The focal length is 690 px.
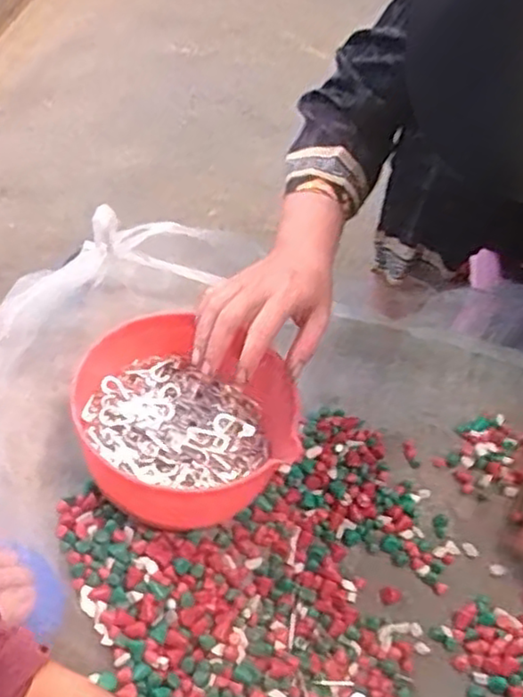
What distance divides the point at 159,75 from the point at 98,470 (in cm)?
110.6

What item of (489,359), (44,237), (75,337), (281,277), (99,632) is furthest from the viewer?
(44,237)

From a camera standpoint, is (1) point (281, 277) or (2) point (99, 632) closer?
(2) point (99, 632)

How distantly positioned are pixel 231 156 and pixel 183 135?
11.6 centimetres

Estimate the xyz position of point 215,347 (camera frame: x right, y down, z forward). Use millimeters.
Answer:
(-38, 0, 554)

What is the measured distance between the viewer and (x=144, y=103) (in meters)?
1.35

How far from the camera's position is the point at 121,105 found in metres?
1.35

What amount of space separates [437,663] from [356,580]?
8.9 cm

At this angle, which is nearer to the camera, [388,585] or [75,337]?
[388,585]

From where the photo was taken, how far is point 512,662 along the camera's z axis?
570mm

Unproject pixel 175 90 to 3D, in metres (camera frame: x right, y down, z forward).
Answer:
(-0.171, -0.490, 1.377)

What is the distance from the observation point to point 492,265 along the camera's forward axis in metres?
0.91

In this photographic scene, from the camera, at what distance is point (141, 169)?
1199mm

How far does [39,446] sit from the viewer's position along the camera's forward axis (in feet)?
2.01

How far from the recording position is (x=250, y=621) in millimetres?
540

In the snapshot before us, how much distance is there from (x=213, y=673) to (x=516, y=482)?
368mm

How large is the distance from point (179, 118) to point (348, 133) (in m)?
0.72

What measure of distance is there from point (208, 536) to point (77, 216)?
64.7 centimetres

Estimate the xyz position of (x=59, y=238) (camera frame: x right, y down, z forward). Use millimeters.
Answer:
(-303, -162, 1028)

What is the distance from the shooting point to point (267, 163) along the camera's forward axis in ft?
3.97

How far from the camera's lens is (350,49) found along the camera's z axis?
69.5 cm

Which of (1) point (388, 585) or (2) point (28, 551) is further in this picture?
(1) point (388, 585)

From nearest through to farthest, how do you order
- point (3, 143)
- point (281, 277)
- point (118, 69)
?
point (281, 277), point (3, 143), point (118, 69)
